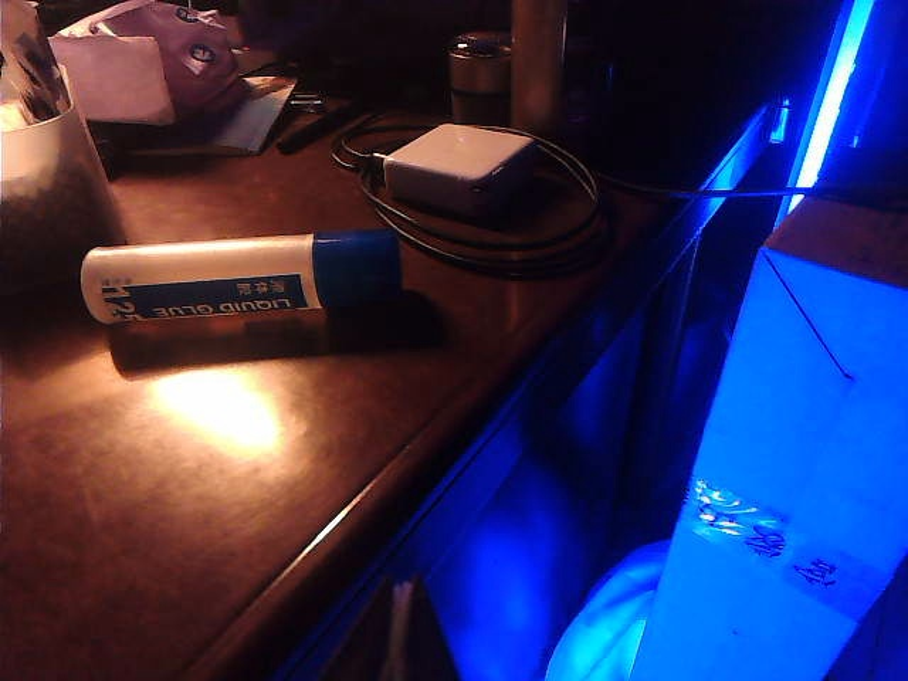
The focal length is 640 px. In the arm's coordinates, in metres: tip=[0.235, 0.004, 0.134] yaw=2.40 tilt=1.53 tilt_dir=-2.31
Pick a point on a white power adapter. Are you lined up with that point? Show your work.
White power adapter: pixel (461, 166)
Where the gripper would land if lowered straight down: below the image
Gap right in the image ≈ -0.002 m
Gap up in the image ≈ 0.341 m
Image right, in the arm's axes = (cos(yaw), sin(yaw)) = (cos(2.40), sin(2.40)) = (-0.737, 0.675)
Image up, in the arm's axes = (-sin(yaw), cos(yaw)) = (-0.675, -0.737)
Move = gap right * image right + gap up * image up = -0.002 * (-0.737, 0.675) + 0.341 * (-0.675, -0.737) = (-0.229, -0.253) m
Target = tip + move = (0.235, 0.004) + (-0.229, -0.253) = (0.006, -0.249) m
Distance to move = sqrt((-0.229)^2 + (-0.253)^2) = 0.341 m
Lined up (within 0.02 m)? 0.341 >= 0.02, so no
